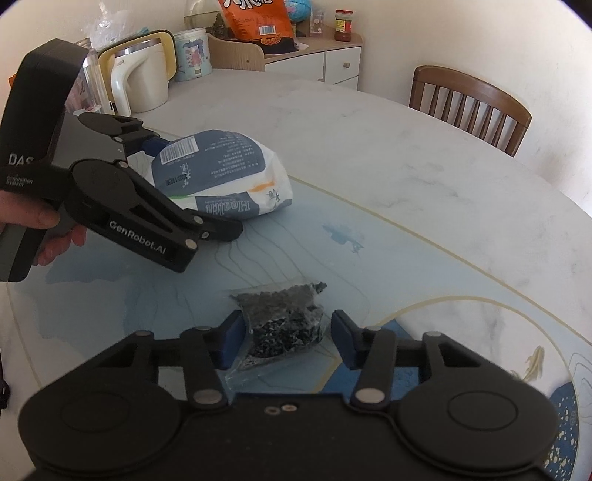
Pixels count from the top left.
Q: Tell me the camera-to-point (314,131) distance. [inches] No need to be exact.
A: 13
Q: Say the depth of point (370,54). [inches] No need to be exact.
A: 34
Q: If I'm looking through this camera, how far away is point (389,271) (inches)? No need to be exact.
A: 8
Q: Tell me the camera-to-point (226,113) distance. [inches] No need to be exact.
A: 15
